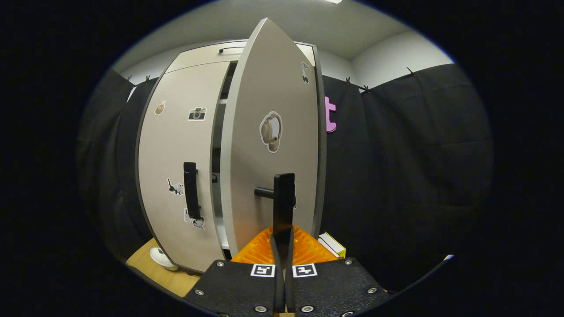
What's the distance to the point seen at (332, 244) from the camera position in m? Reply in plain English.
The z-distance from the camera to the point seen at (332, 244) is 0.440 m.

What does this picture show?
It shows a gripper in front of a pale, sticker-decorated cabinet with one door partly open, surrounded by black curtains.

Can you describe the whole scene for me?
A fisheye view shows a pale cabinet with black handles and several stickers on its doors, one of which is swung open towards the camera. A gripper with orange parts and two black-and-white square markers reaches in from the bottom. Black curtains hang around the cabinet, and a pink letter-like shape is visible to its right.

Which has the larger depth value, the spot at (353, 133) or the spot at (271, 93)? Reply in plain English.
Depth comparison of the spot at (353, 133) and the spot at (271, 93): the farther is the spot at (353, 133).

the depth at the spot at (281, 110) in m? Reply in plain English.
From where the picture was taken, the spot at (281, 110) is about 0.201 m away.

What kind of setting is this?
It is an indoor space enclosed by black curtains, with a light wood-coloured floor.

